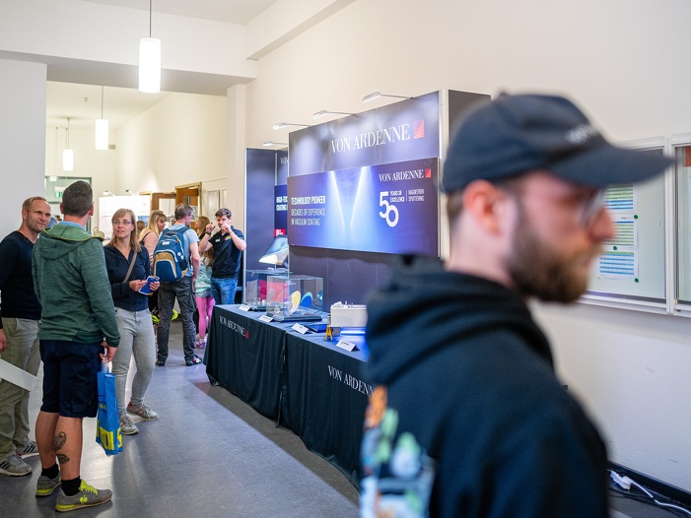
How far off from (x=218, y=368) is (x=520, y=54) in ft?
11.5

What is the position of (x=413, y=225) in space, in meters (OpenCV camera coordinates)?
(0.48, -0.24, 4.28)

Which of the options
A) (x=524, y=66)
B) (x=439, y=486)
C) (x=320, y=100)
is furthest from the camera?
(x=320, y=100)

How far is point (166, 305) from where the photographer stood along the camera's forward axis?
587cm

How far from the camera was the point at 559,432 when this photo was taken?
53cm

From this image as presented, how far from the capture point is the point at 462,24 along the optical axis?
4.25 metres

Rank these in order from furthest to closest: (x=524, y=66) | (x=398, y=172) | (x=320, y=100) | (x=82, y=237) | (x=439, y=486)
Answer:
(x=320, y=100) > (x=398, y=172) > (x=524, y=66) > (x=82, y=237) > (x=439, y=486)

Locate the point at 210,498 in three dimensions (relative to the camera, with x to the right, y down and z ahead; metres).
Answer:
(-0.68, 1.21, 3.03)

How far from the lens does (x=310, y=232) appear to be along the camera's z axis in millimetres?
5779

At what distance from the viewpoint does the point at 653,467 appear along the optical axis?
3041 mm

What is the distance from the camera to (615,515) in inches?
110

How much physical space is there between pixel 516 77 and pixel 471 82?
1.39 feet

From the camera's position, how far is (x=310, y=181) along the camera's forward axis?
5751 millimetres

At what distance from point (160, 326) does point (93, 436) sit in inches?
78.2

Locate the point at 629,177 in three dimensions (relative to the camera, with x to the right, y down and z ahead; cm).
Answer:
(28, -8, 59)

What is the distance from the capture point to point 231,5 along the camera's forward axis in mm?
7002

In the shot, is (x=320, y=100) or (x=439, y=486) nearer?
(x=439, y=486)

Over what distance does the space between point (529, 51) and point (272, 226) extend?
3.98 metres

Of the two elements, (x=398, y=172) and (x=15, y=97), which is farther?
(x=15, y=97)

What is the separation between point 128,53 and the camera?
23.2ft

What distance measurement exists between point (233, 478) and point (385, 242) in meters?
2.09

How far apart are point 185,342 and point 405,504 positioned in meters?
5.76
